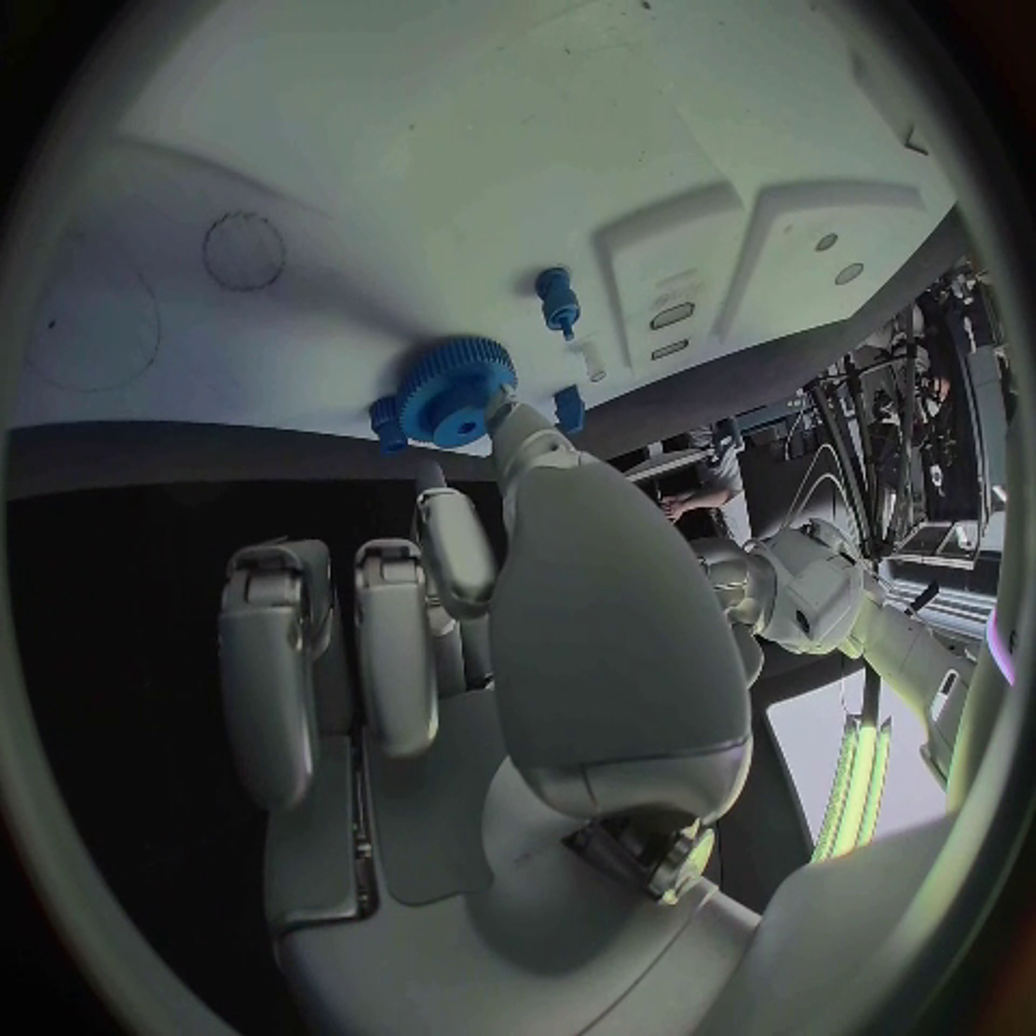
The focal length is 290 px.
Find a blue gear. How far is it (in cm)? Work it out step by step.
Pixel: (443, 398)
Opposite edges: (421, 440), (487, 339)
Size in pixels = sqrt((487 - 421)^2 + (440 - 339)^2) = 121 px
True size ≈ 5.8 cm
Distance = focal length * true size / size in pixels = 290 * 5.8 / 121 = 13.9 cm
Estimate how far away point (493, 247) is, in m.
0.076
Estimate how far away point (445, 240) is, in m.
0.069
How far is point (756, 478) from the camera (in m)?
1.049
